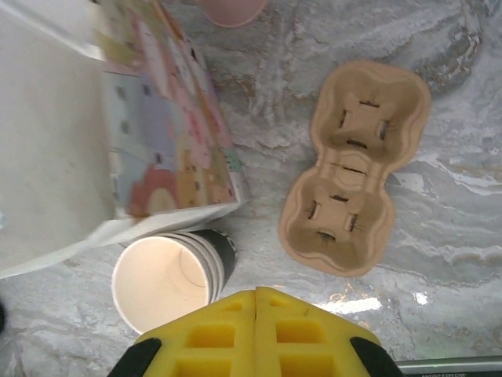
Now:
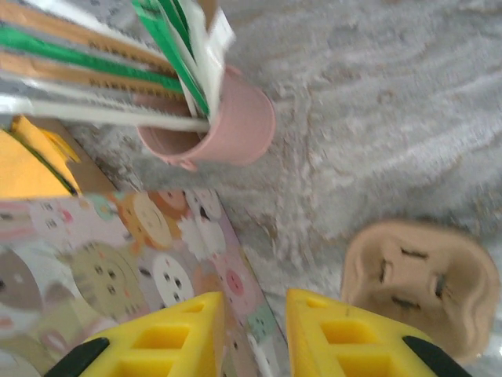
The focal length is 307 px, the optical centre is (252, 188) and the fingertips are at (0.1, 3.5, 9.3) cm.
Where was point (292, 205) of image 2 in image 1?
[272, 67]
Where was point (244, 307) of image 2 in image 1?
[221, 141]
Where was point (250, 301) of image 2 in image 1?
[225, 141]
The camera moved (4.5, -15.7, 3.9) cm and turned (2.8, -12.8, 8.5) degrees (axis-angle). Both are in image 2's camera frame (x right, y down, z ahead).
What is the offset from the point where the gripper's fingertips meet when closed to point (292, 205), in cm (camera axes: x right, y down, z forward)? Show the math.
In image 1: (272, 67)
Lens distortion: small
Corrected for the turn = (272, 67) rotated by (-2.8, 12.8, -8.5) degrees = (324, 74)
Parallax in y = 74 - 205 = -131 px
Pixels from centre = 74 - 188 = -114 px
Depth = (focal length * move down - pixels from centre * move ahead) / parallax = (307 * (-15.7) - (-114) * 3.9) / (-131) = (-4819.9 - (-444.6)) / (-131) = -4375.3 / (-131) = 33.4 cm
Right of the camera = (x - centre x) * depth / focal length = (292 - 252) * 33.4 / 307 = 4.4 cm
Down from the camera = (y - centre y) * depth / focal length = (205 - 188) * 33.4 / 307 = 1.8 cm
From the fingertips = (right, down, depth) - fingertips = (4.4, 1.8, 33.4) - (0.1, 3.5, 9.3) = (4.3, -1.7, 24.1) cm
Between the fingers? no
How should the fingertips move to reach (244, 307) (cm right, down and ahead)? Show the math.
In image 1: (221, 141)
Lens distortion: small
Corrected for the turn = (221, 141) rotated by (-2.8, 12.8, -8.5) degrees = (284, 156)
Parallax in y = 156 - 307 = -151 px
Pixels from centre = 156 - 188 = -32 px
Depth = (focal length * move down - pixels from centre * move ahead) / parallax = (307 * (-15.7) - (-32) * 3.9) / (-151) = (-4819.9 - (-124.8)) / (-151) = -4695.1 / (-151) = 31.1 cm
Right of the camera = (x - centre x) * depth / focal length = (244 - 252) * 31.1 / 307 = -0.8 cm
Down from the camera = (y - centre y) * depth / focal length = (307 - 188) * 31.1 / 307 = 12.1 cm
From the fingertips = (right, down, depth) - fingertips = (-0.8, 12.1, 31.1) - (0.1, 3.5, 9.3) = (-0.9, 8.6, 21.8) cm
Between the fingers? no
